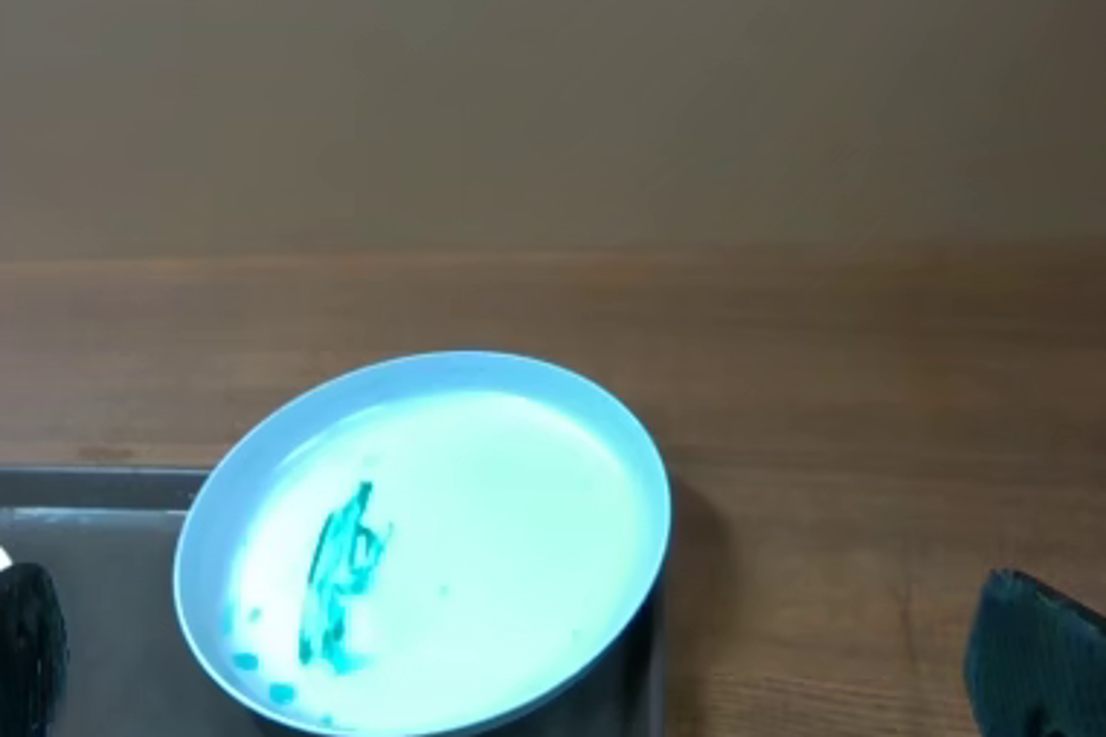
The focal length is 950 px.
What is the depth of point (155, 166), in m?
0.655
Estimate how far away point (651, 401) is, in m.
0.455
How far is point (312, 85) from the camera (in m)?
0.605
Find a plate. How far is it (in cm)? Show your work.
Location: (425, 541)
Edge pixels: (197, 661), (649, 435)
Apparent size = √((649 − 197)² + (661 − 435)²) = 505 px
Actual size ≈ 17.7 cm
Depth = focal length × actual size ÷ apparent size = 950 × 17.7 ÷ 505 = 33.3 cm
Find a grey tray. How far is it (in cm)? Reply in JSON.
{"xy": [155, 732], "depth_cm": 30.6}
